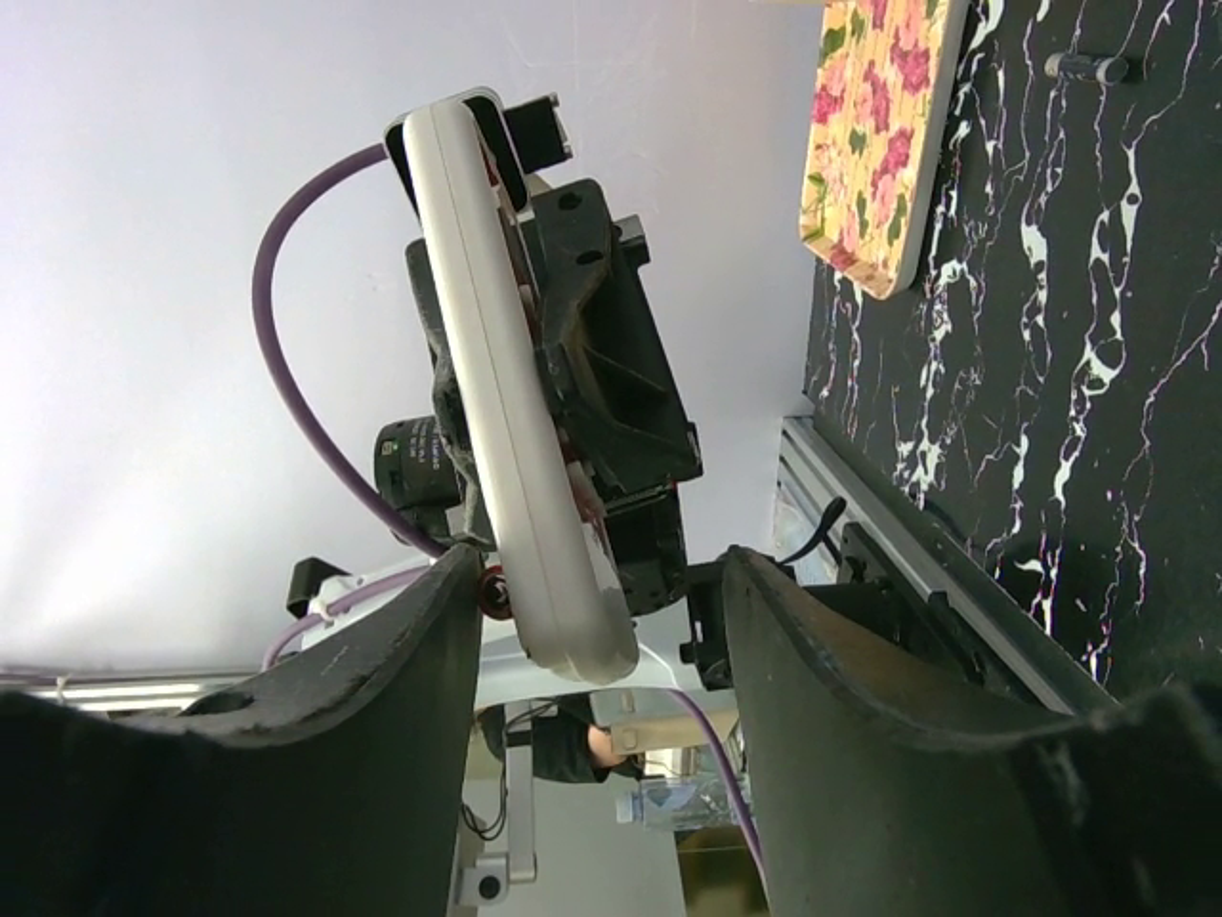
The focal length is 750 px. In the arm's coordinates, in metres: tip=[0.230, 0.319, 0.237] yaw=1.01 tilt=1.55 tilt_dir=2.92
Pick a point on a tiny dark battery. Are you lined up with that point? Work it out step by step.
Tiny dark battery: pixel (1089, 67)
Spot straight below the gripper: right of the image
Offset right in the image ≈ -0.074 m
Offset up in the image ≈ 0.227 m
Image right, in the arm's axes = (cos(yaw), sin(yaw)) = (cos(1.01), sin(1.01)) = (0.532, 0.847)
Image up, in the arm's axes = (-sin(yaw), cos(yaw)) = (-0.847, 0.532)
Move = offset right * image right + offset up * image up = -0.074 * (0.532, 0.847) + 0.227 * (-0.847, 0.532) = (-0.232, 0.058) m
Target = tip + move = (0.230, 0.319) + (-0.232, 0.058) = (-0.002, 0.377) m
Length of the move = sqrt((-0.232)^2 + 0.058^2) = 0.239 m
Lined up (within 0.02 m)? 0.239 >= 0.02, so no
